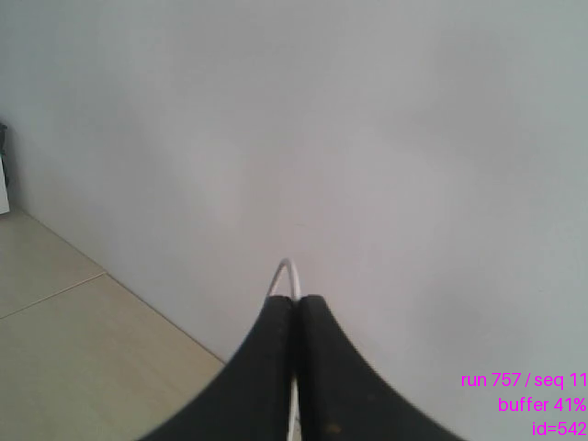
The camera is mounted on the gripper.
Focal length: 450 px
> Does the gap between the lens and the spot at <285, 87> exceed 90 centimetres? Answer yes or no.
No
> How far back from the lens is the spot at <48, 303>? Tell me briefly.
Around 96.9 centimetres.
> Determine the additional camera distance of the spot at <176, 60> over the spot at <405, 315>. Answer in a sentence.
The gap is 10.8 centimetres.
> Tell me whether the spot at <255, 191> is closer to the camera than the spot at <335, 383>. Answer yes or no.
No
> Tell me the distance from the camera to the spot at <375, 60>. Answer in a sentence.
It's roughly 48.4 centimetres from the lens.
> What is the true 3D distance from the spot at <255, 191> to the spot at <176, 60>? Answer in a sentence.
It comes to 22.9 centimetres.
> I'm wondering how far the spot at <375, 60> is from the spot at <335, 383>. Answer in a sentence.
That's roughly 45.3 centimetres.
